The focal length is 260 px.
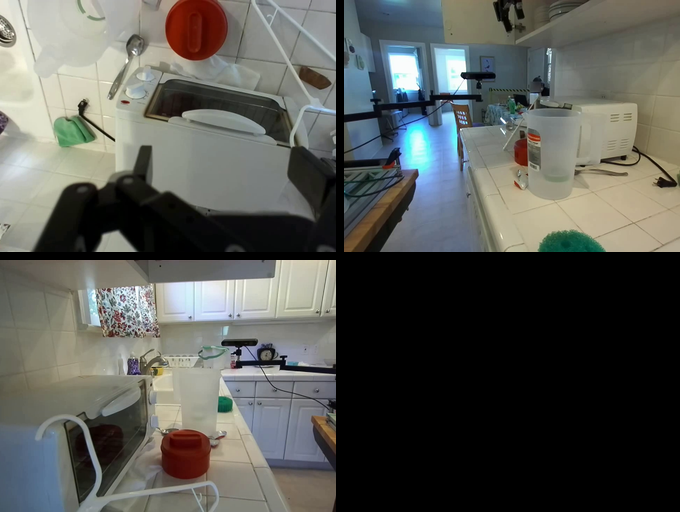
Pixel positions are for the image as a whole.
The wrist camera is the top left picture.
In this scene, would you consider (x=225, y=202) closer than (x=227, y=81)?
Yes

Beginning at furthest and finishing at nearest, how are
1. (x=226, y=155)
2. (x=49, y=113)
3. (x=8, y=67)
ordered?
(x=8, y=67) → (x=49, y=113) → (x=226, y=155)

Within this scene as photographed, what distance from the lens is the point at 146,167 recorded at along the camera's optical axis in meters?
0.129

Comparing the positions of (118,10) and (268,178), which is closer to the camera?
(118,10)

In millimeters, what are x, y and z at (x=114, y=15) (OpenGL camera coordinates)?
(-84, 175, -410)

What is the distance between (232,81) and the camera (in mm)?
599

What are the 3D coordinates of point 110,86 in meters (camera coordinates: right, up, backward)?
(-0.152, 0.104, -0.679)

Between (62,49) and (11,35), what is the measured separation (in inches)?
23.21

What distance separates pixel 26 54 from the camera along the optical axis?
2.203 feet

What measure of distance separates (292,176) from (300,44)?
18.37 inches

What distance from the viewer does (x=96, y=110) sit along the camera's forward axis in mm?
736

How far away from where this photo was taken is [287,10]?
496 mm

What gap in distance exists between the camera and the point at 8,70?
36.99 inches

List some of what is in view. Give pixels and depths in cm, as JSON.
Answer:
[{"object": "spoon", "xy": [121, 75], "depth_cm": 64.8}, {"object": "red lidded container", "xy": [177, 35], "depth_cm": 50.2}, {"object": "white toaster oven", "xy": [202, 154], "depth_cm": 48.8}]

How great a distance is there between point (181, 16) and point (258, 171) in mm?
326

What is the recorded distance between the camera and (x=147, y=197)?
101 mm

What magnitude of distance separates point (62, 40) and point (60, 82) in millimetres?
279

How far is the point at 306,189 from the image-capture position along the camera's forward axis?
0.139 meters
